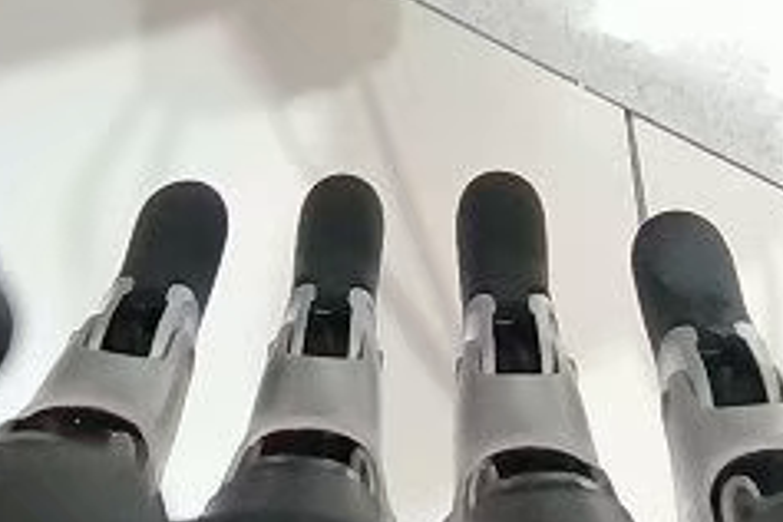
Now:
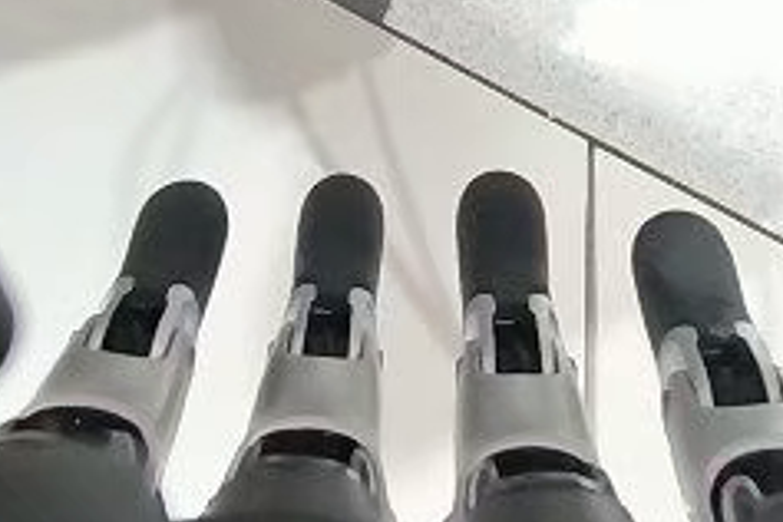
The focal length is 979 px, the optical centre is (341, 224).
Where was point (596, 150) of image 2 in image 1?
[630, 116]
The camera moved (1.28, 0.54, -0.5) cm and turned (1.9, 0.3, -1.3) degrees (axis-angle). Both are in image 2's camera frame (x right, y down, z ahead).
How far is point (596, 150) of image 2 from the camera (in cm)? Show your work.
Same point in image 1: (630, 116)
Lens distortion: small
Corrected for the turn = (630, 116) rotated by (-1.9, -0.3, 1.3) degrees = (626, 155)
Shift in x = 626 − 596 = 30 px
Pixels from centre = 626 − 341 = 285 px
Depth = (focal length × move right − pixels from centre × move ahead) / shift = (979 × 1.28 − 285 × (-0.5)) / 30 = (1253.12 − (-142.5)) / 30 = 1395.62 / 30 = 46.5 cm
